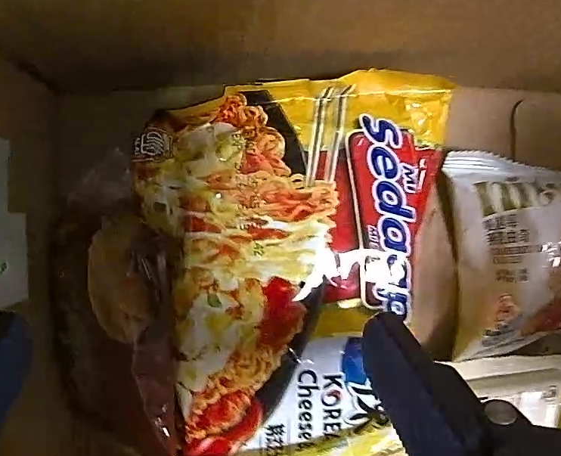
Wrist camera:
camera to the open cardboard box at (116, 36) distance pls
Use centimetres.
Roughly 11.3 centimeters

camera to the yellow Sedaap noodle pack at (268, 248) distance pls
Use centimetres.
Roughly 14.0 centimeters

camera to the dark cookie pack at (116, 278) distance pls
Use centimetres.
Roughly 13.3 centimeters

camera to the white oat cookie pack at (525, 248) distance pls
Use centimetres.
Roughly 16.7 centimeters

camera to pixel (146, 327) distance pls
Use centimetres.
Roughly 13.2 centimeters

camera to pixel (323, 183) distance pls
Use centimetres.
Roughly 14.3 centimeters

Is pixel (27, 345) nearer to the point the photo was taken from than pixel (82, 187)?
Yes

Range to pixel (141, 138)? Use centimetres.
Roughly 14.1 centimeters

